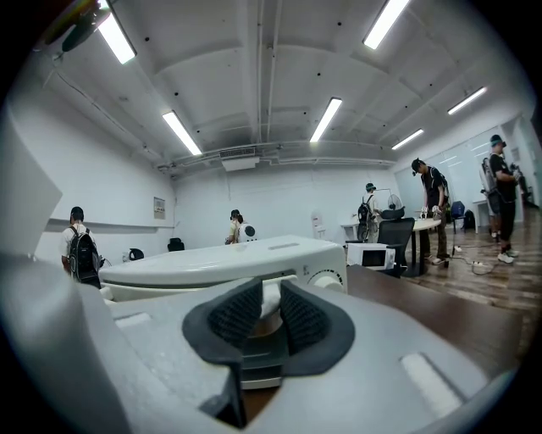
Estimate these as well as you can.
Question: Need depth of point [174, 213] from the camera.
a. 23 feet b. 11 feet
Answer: b

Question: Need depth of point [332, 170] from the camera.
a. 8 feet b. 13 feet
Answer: b

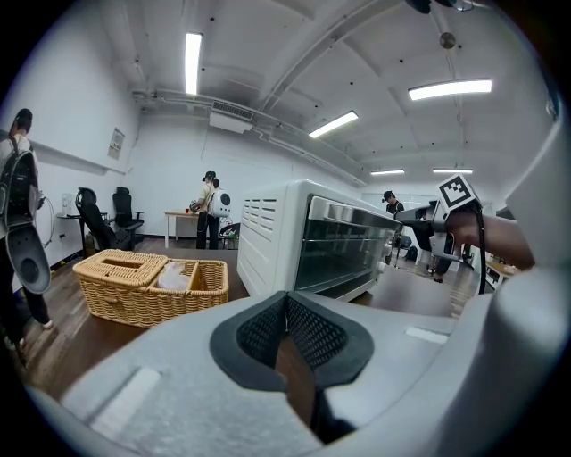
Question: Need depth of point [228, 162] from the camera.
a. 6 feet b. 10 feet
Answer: b

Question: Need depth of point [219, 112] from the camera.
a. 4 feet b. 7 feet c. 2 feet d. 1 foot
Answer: b

